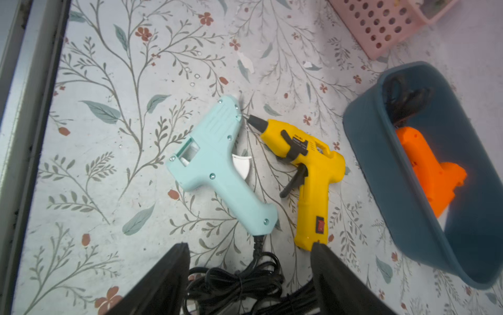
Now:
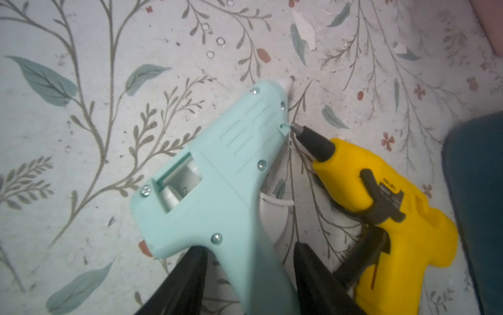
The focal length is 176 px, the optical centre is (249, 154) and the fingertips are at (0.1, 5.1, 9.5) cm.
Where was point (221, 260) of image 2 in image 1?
[216, 187]
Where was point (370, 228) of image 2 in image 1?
[298, 166]
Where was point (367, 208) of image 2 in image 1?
[288, 150]
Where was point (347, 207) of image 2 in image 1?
[281, 155]
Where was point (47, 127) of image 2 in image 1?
[107, 136]
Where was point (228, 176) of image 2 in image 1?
[213, 145]
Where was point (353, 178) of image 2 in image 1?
[278, 136]
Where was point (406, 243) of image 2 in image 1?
[315, 168]
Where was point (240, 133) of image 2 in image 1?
[216, 123]
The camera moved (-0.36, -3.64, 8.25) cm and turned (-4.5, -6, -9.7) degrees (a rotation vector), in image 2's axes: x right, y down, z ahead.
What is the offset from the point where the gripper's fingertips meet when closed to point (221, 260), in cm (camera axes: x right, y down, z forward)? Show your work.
Same point in image 1: (216, 187)
Lens distortion: small
Without the rotation = (216, 187) rotated by (4.5, 6, 9.7) degrees = (231, 168)
Disparity in y = 168 − 260 = -92 px
Pixels from centre = 168 − 154 = 14 px
Depth = (focal length × move down − pixels from centre × move ahead) / disparity = (176 × (-3.64) − 14 × 8.25) / (-92) = (-640.64 − 115.5) / (-92) = -756.14 / (-92) = 8.2 cm
Right of the camera ≈ -1.3 cm
Down from the camera ≈ 4.6 cm
From the fingertips = (right, down, depth) − fingertips = (-1.3, 4.6, 8.2) − (0.1, 5.1, 9.5) = (-1.4, -0.5, -1.3) cm
Is that point where the fingertips would close? yes
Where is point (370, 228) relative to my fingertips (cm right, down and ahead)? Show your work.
Same point in image 1: (298, 166)
Lens distortion: small
Without the rotation = (298, 166) rotated by (4.5, 6, 9.7) degrees = (317, 162)
Disparity in y = 162 − 228 = -66 px
Pixels from centre = 162 − 154 = 8 px
Depth = (focal length × move down − pixels from centre × move ahead) / disparity = (176 × (-3.64) − 8 × 8.25) / (-66) = (-640.64 − 66) / (-66) = -706.64 / (-66) = 10.7 cm
Right of the camera ≈ 7.4 cm
Down from the camera ≈ 4.2 cm
From the fingertips = (right, down, depth) − fingertips = (7.4, 4.2, 10.7) − (0.1, 5.1, 9.5) = (7.3, -0.9, 1.2) cm
Is that point where the fingertips would close? no
